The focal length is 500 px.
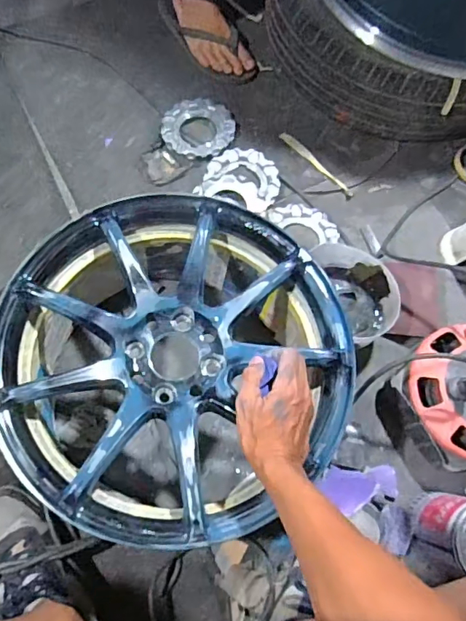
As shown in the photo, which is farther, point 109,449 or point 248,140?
point 248,140

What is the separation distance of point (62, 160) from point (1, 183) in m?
0.118

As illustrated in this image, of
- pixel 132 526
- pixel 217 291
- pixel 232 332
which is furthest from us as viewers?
pixel 217 291

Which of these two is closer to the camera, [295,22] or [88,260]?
[88,260]

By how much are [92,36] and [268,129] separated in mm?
412

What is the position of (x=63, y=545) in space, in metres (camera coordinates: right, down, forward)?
(-0.222, 0.309, 0.633)

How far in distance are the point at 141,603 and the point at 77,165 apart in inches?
28.58

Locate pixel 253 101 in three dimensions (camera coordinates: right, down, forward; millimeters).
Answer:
(40, -413, 998)

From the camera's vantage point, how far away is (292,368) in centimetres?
54.0

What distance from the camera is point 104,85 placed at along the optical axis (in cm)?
97.2

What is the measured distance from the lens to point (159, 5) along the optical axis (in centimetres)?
102.1

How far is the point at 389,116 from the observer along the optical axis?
0.896 metres

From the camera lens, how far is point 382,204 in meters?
0.930

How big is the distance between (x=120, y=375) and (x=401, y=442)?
1.521 ft

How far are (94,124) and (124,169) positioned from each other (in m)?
0.121

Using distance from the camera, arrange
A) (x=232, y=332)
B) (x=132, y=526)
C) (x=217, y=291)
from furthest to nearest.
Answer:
(x=217, y=291) → (x=232, y=332) → (x=132, y=526)

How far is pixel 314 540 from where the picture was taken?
0.403 metres

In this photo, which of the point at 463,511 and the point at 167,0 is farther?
the point at 167,0

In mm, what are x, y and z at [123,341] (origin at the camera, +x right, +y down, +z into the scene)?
(-138, 39, 616)

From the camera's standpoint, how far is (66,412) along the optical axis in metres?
0.732

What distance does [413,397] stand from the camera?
73.7 cm

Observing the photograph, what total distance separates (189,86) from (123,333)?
1.916ft

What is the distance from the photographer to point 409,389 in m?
0.744
